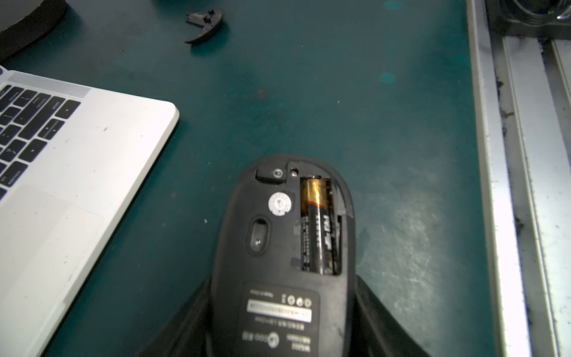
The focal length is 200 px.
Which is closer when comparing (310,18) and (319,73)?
(319,73)

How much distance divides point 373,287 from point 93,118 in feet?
0.719

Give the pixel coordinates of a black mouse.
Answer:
(278,247)

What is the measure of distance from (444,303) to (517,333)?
1.09 inches

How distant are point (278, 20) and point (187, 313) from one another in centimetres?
22.0

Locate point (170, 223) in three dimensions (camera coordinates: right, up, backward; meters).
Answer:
(-0.068, -0.028, -0.120)

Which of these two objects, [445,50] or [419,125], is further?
[445,50]

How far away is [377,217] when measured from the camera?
0.109m

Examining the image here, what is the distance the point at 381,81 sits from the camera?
14.7cm

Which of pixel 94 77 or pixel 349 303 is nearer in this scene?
pixel 349 303

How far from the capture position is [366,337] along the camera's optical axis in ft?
0.233

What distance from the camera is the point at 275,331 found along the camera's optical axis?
6.4 cm

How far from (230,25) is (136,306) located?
0.223m

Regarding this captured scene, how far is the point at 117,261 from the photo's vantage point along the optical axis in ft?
0.378

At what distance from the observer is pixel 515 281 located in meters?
0.092

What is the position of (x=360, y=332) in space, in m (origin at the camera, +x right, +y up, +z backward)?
(0.030, -0.057, -0.076)

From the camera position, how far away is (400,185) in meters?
0.115

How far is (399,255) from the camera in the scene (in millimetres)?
101
